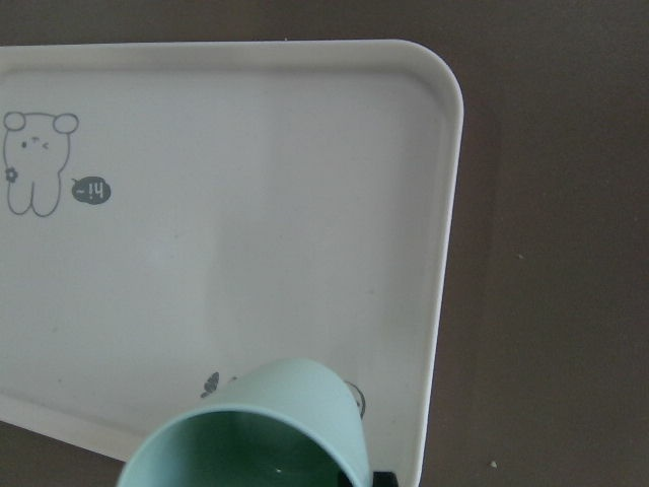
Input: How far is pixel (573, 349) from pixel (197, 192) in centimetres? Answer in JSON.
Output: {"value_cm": 19.5}
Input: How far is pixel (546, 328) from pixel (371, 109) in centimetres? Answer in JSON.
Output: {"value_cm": 12.5}
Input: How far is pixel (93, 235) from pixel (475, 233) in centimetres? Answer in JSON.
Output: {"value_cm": 21.0}
